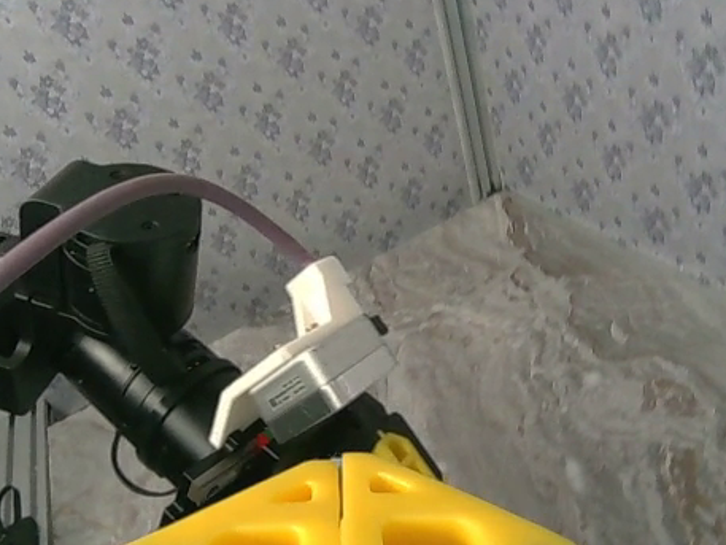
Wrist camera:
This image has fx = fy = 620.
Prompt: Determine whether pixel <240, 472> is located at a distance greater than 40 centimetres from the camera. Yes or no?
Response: No.

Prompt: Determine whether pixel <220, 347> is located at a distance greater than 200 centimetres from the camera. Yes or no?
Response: No.

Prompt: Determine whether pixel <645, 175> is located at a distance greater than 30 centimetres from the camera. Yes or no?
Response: Yes.

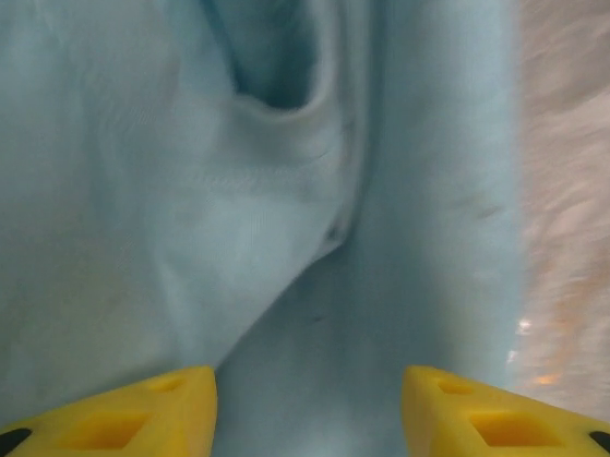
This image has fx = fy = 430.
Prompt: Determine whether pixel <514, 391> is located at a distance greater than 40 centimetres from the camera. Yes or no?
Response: No.

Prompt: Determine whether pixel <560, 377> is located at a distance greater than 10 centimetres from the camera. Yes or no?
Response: Yes.

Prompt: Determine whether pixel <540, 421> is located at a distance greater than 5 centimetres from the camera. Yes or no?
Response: Yes.

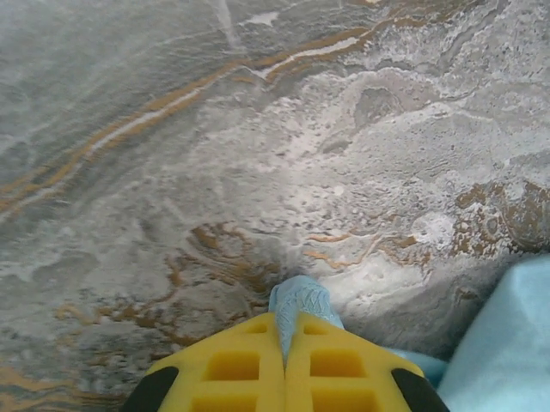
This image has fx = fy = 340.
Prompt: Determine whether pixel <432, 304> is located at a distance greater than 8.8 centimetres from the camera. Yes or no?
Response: Yes.

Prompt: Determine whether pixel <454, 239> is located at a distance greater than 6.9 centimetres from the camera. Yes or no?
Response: Yes.

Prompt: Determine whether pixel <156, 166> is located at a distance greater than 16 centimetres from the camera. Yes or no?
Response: No.

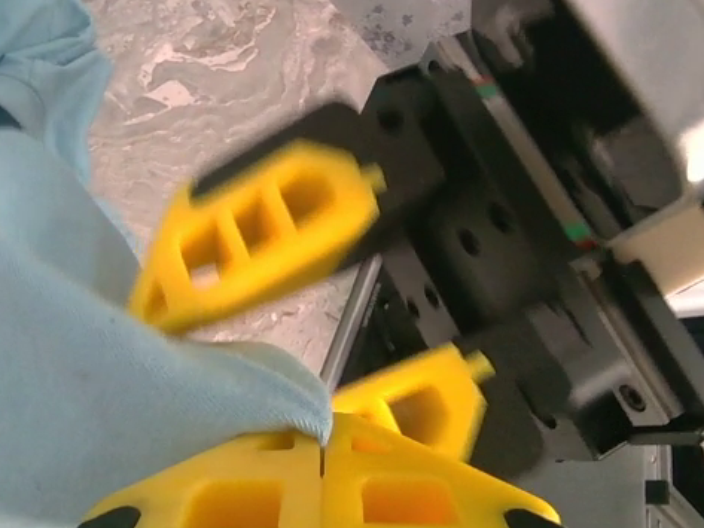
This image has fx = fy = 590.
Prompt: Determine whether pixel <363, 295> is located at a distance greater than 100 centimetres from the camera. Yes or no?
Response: No.

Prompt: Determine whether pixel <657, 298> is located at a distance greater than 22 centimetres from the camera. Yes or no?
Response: No.

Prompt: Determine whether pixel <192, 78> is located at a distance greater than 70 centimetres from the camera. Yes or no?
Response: No.

